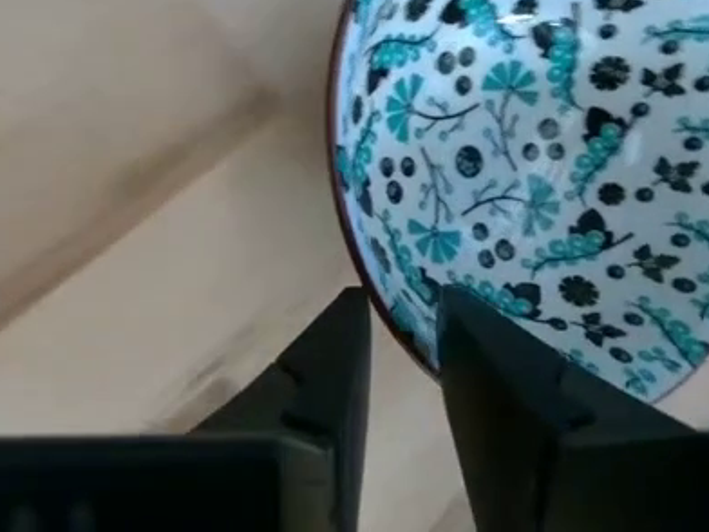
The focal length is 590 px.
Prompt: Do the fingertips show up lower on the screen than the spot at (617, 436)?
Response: No.

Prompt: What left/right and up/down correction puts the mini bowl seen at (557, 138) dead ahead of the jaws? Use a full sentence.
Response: The sideways and vertical offset from the gripper's axis to the mini bowl seen at (557, 138) is 1.6 inches right and 0.8 inches up.

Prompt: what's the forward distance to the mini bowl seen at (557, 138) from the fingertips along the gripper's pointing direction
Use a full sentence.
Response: The gripper's remaining advance to be level with the mini bowl seen at (557, 138) is 1.8 inches.

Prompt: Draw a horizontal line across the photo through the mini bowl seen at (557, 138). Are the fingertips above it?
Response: No.

